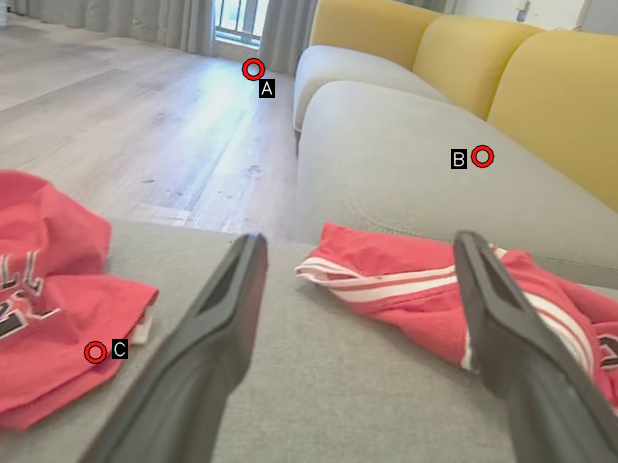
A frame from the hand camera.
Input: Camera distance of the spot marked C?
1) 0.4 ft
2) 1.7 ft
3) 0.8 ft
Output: 3
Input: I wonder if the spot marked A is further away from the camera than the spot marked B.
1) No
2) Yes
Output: 2
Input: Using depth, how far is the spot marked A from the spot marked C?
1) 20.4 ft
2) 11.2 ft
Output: 2
